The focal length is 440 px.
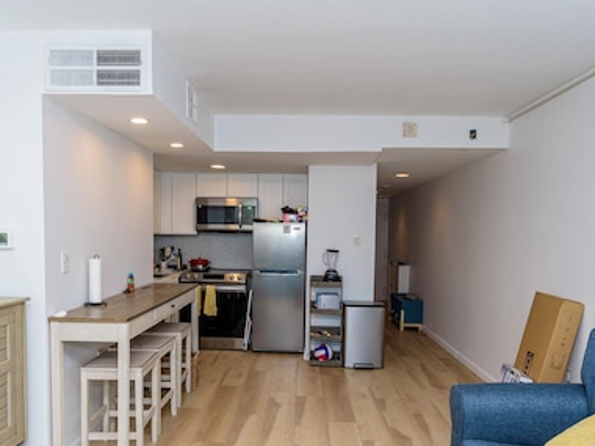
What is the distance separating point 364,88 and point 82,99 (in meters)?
1.89

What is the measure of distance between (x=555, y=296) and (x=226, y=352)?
337 centimetres

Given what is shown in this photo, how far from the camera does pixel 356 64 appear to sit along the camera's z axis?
9.29 feet

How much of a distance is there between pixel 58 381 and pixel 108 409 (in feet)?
1.73

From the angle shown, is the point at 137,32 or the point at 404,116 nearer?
the point at 137,32

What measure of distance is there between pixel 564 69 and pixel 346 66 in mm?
1389

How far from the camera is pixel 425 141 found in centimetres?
412

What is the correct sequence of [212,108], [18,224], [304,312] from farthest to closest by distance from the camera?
1. [304,312]
2. [212,108]
3. [18,224]

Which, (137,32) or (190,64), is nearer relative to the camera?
(137,32)

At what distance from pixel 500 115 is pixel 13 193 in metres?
3.81

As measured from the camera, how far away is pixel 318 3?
210 centimetres

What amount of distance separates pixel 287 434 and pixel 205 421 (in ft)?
2.05

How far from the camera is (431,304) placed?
6032 mm

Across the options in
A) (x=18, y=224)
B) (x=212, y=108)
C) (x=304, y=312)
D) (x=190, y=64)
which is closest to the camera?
(x=18, y=224)

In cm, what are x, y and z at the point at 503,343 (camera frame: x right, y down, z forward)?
(180, 107, 383)

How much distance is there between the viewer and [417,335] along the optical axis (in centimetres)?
607

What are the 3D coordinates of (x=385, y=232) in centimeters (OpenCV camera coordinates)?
(178, 22, 898)

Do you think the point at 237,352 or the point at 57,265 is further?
the point at 237,352

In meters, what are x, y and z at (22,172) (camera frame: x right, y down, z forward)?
(-1.50, -0.27, 2.36)

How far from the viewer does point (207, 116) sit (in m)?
3.83

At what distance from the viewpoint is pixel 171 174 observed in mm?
5496

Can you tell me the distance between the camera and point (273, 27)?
2.32m

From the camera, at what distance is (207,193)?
5.48m
